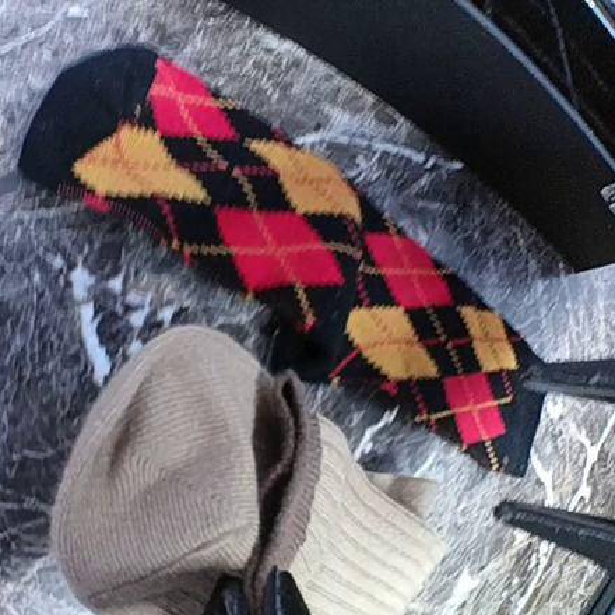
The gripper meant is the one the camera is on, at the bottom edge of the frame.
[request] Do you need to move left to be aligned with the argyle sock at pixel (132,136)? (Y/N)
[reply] Y
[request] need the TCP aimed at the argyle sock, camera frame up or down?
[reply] up
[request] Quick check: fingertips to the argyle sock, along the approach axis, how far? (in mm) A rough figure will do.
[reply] approximately 106mm
